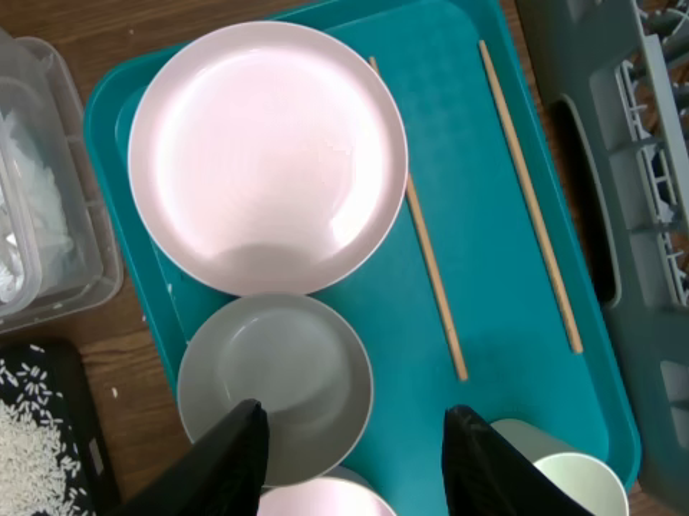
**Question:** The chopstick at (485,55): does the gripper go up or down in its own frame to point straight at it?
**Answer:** up

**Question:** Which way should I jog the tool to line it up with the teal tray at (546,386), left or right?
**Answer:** right

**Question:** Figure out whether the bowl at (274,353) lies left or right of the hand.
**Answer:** left

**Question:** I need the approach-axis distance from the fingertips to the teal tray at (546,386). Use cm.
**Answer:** 20.0

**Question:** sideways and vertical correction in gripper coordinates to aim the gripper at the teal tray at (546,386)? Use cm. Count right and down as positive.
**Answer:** [14.2, 16.6]

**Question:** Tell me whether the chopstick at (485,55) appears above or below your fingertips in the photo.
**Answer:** above

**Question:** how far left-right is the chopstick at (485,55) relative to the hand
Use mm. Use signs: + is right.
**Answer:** 94

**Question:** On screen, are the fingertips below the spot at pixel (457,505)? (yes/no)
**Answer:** no

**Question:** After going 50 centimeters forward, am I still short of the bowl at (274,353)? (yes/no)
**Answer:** no

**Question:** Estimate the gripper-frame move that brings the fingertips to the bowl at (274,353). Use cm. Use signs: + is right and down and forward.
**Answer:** [-5.8, 13.3, 19.6]

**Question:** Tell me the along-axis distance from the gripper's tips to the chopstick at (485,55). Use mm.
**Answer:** 300

